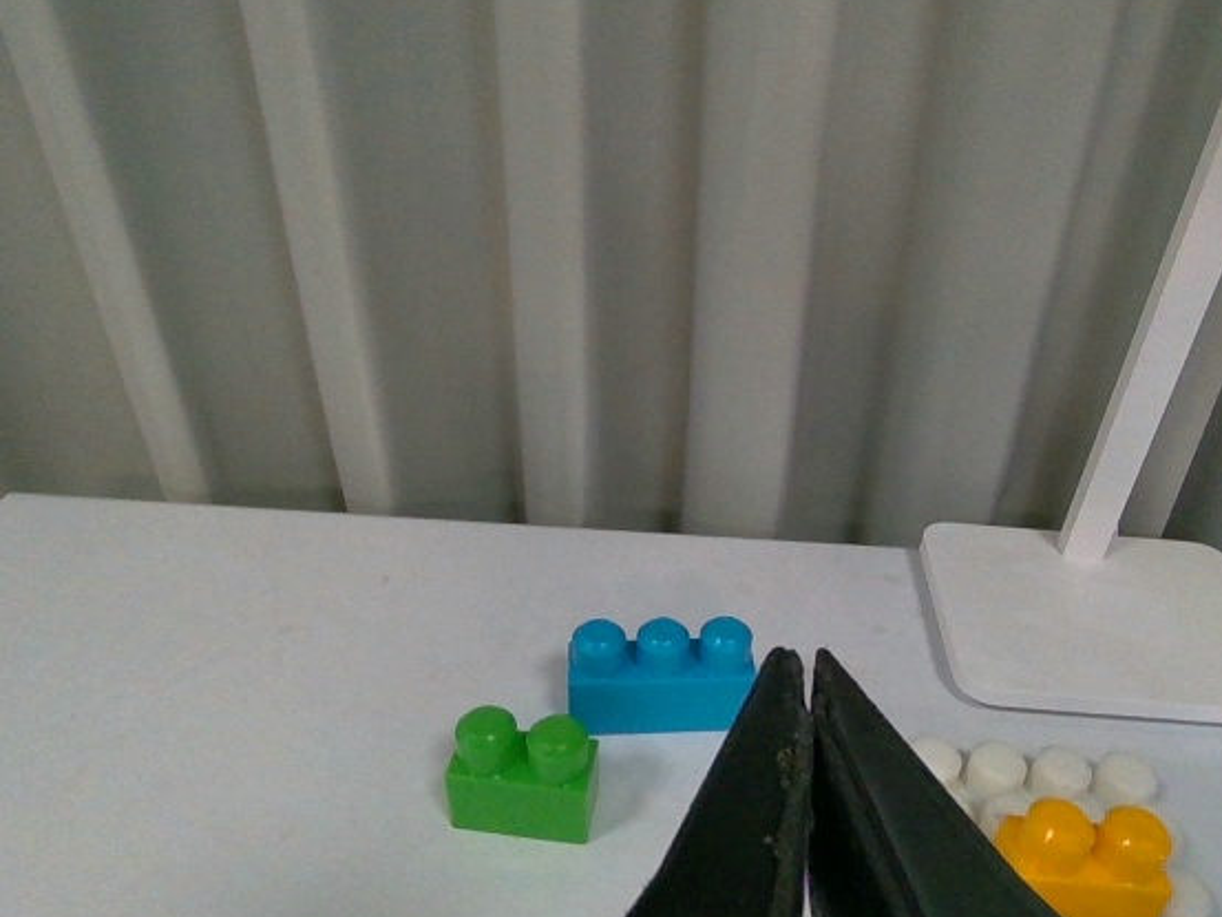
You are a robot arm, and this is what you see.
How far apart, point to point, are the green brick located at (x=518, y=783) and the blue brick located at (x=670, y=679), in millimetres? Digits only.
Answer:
96
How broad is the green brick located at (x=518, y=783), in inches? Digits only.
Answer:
2.6
